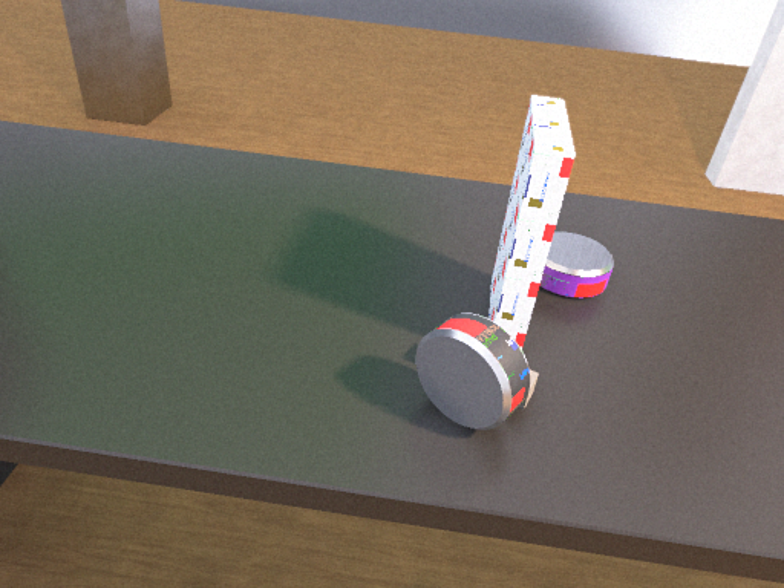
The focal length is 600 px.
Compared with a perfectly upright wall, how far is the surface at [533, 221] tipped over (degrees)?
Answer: approx. 0°
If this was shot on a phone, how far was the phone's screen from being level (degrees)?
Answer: approx. 54°
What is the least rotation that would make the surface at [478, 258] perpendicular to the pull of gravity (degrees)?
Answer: approx. 0°
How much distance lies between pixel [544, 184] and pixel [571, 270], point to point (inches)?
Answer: approx. 7.5 inches
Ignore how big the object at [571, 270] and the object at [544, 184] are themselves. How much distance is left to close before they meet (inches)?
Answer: approx. 0.7 inches
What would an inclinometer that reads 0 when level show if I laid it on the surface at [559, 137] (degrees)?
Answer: approx. 0°
